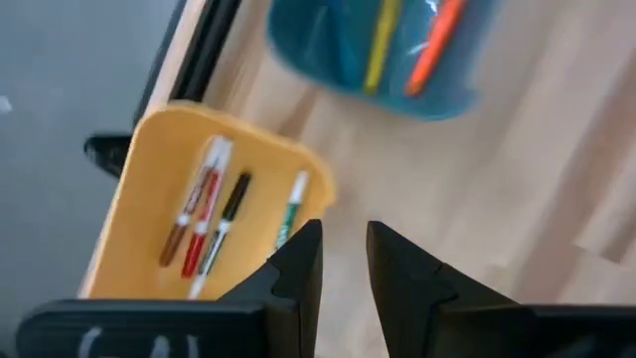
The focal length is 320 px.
To grab the green marker, do I steer left or right?
Answer:
left
After a 10 centimeters push forward along its pointing axis, is the end effector still shy of the green marker? Answer yes or no.
Answer:
yes
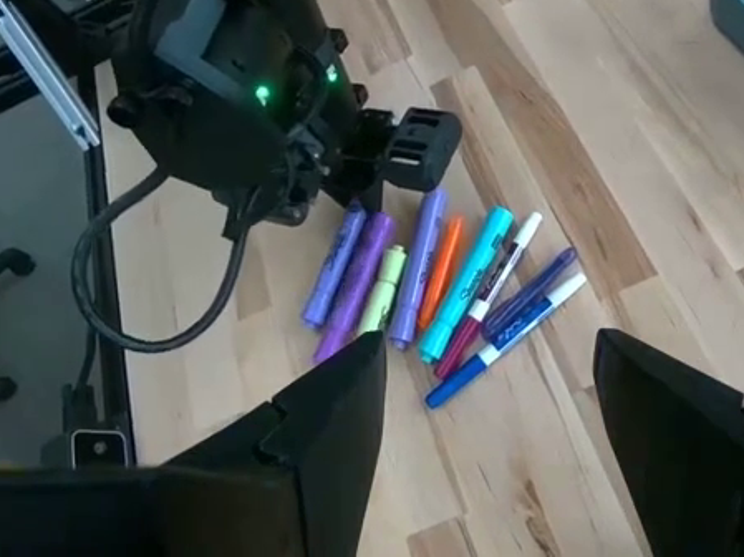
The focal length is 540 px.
To grab the green marker, do I steer left or right?
Answer:
left
After a 40 centimeters push forward along its pointing axis, is the end effector still shy of the green marker? Answer yes or no.
Answer:
no
